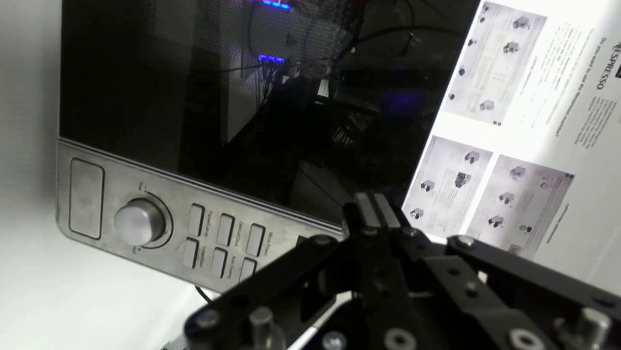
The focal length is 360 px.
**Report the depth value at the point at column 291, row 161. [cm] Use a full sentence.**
Measured from the camera, the point at column 291, row 161 is 21.4 cm away.

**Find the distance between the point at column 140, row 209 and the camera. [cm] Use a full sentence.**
Measured from the camera, the point at column 140, row 209 is 23.9 cm away.

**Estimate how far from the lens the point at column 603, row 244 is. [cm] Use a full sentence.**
In camera coordinates, the point at column 603, row 244 has a depth of 57.4 cm.

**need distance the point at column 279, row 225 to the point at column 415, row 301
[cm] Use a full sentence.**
The actual distance between the point at column 279, row 225 and the point at column 415, row 301 is close to 14.3 cm.

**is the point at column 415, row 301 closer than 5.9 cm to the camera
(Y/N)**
N

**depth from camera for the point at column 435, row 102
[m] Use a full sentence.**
The estimated depth of the point at column 435, row 102 from the camera is 0.185 m.

